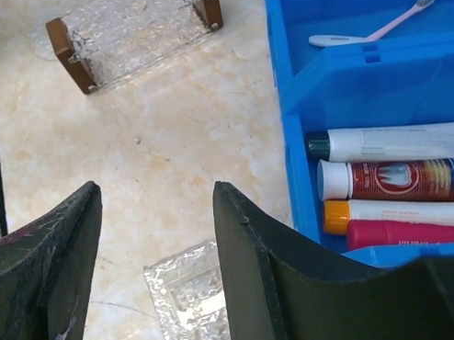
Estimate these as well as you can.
What's the lateral misalignment of the long blue plastic compartment bin at (446, 73) relative to the jaws?

It comes to 21.1 centimetres to the right.

How far away along the pointing direction is the long blue plastic compartment bin at (446, 73) from the gripper fingertips?

14.4 centimetres ahead.

